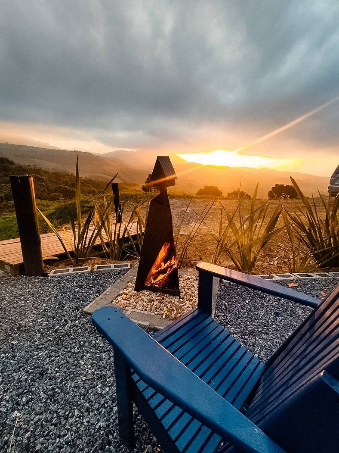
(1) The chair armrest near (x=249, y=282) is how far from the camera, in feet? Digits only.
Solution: 4.1
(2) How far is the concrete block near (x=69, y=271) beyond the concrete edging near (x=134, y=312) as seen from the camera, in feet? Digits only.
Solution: 2.1
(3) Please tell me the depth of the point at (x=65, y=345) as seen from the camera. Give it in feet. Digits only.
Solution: 5.3
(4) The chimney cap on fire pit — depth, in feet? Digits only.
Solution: 6.2
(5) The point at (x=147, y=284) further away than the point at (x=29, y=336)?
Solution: yes
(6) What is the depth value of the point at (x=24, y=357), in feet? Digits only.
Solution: 5.0
